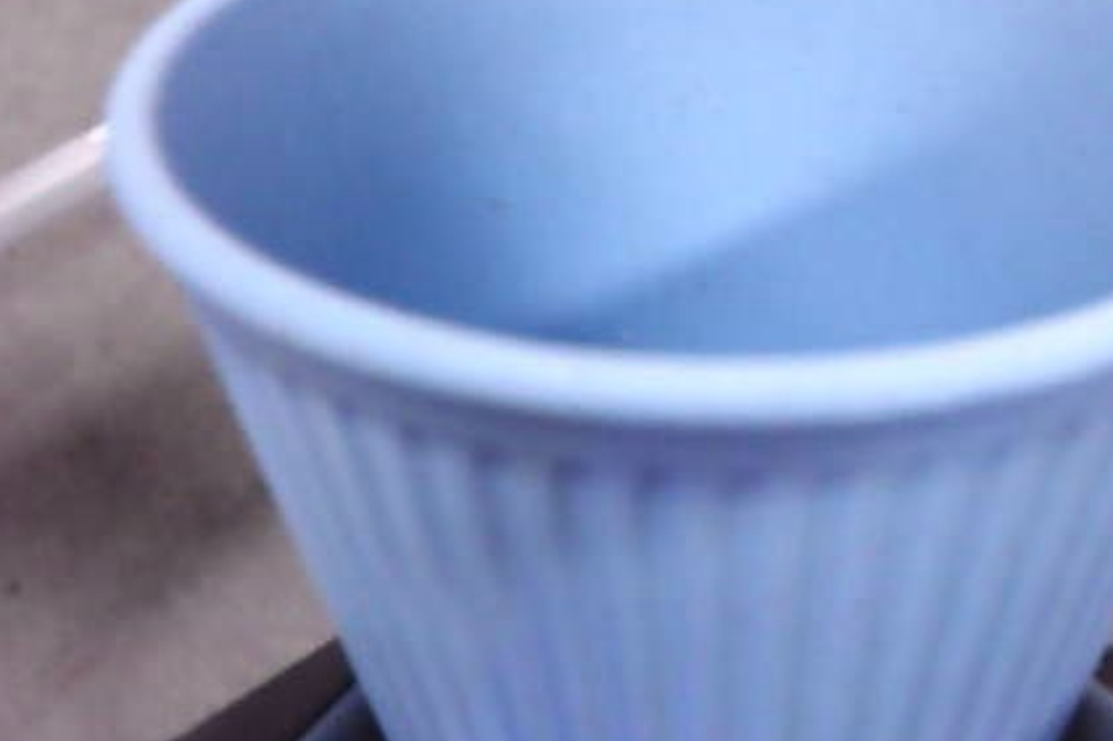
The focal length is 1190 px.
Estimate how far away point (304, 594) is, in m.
0.450
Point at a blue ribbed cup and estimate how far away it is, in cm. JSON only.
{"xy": [726, 288], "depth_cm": 12.4}
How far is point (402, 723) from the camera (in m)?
0.085
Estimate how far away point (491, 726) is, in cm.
7.4
